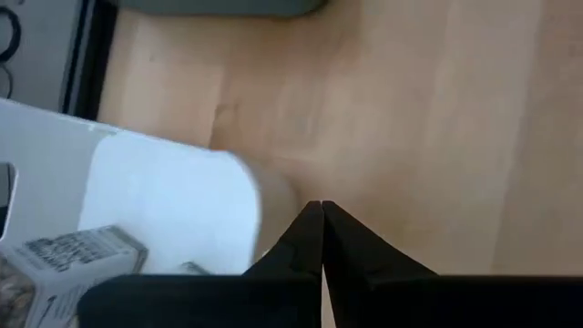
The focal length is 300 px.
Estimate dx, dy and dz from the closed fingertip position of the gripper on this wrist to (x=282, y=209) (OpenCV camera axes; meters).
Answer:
(-0.016, 0.005, 0.057)

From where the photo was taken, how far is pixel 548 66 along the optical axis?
155 mm

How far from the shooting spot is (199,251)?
20.9 centimetres

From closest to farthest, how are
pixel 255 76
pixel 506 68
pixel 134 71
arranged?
pixel 506 68
pixel 255 76
pixel 134 71

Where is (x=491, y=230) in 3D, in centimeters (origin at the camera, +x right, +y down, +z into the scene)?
(10.7, 3.4, 15.9)

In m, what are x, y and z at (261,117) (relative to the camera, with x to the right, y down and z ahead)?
(-0.022, -0.034, 0.201)

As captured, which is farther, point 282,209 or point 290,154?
point 290,154

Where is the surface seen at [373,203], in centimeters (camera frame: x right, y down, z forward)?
(4.8, 2.2, 17.8)

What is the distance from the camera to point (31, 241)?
0.17m

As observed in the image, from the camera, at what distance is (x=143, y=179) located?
0.23 meters

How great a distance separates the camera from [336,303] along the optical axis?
8.5 cm

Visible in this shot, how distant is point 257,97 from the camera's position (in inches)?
7.98

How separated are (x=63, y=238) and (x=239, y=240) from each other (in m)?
0.11

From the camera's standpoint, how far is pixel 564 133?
151 millimetres

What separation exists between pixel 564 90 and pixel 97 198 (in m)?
0.32

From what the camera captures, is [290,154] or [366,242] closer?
[366,242]

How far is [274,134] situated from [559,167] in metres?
0.16

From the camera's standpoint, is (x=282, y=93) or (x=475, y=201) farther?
(x=282, y=93)

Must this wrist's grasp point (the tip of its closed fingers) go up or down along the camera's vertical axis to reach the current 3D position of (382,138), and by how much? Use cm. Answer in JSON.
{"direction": "up", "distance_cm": 3.6}

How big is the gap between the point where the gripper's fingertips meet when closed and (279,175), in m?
0.08

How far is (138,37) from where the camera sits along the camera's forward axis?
0.23m

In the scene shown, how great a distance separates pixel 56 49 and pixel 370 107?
27.0cm

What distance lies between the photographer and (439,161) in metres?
0.17

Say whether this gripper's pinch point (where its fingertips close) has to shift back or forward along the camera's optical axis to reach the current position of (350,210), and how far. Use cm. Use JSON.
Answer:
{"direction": "forward", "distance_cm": 7.2}

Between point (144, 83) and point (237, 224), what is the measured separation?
0.14 metres

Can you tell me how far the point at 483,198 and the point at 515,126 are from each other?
1.66 inches

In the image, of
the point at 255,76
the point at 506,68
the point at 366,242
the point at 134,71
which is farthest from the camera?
the point at 134,71
